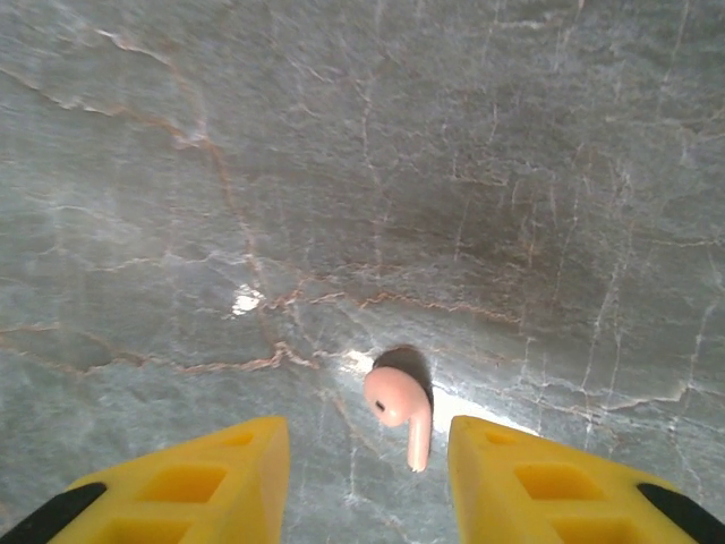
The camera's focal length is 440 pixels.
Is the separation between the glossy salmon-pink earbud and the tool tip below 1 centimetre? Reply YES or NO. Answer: NO
